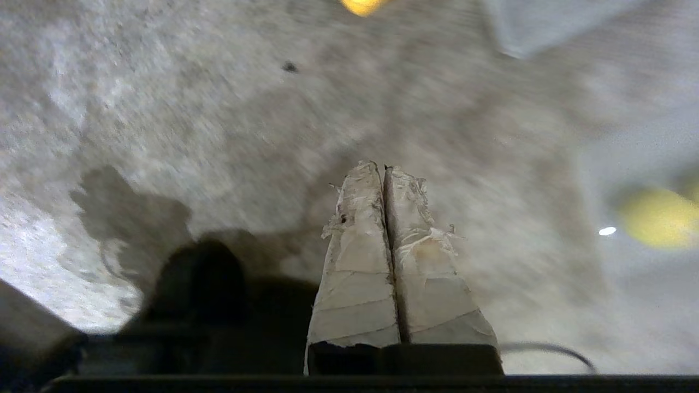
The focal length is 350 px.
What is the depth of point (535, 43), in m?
0.334
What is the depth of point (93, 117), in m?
0.443
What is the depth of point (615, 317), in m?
0.539
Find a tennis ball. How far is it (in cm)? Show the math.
Position in the image: (658, 219)
Opposite edges: (659, 188), (659, 248)
Size in pixels = 248 - 188 = 60 px
Real size: about 6.8 cm
Depth = focal length * real size / size in pixels = 350 * 6.8 / 60 = 39.7 cm
